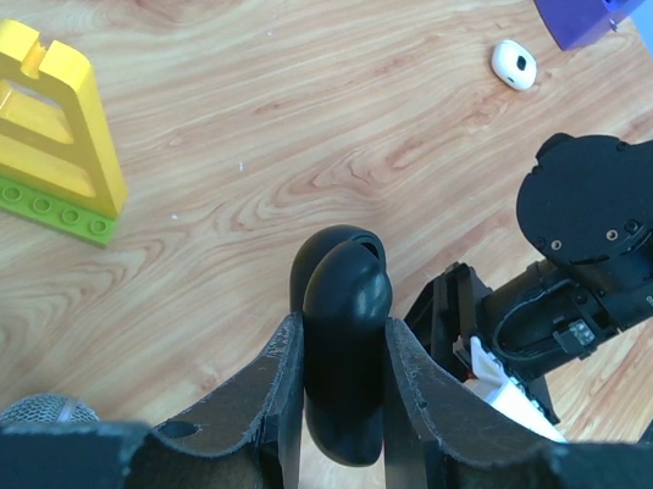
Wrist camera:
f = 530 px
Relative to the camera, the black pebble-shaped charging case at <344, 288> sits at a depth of 13.0 cm.
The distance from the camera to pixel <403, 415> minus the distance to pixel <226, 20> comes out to -33.4 cm.
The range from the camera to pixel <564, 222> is 21.6 cm.
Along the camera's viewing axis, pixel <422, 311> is 35.8 cm out.
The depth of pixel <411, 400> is 8.8 cm.
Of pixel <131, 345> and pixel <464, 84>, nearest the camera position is pixel <131, 345>.
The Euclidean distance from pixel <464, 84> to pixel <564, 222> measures 35.7 cm.
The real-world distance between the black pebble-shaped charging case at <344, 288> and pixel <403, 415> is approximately 4.5 cm.
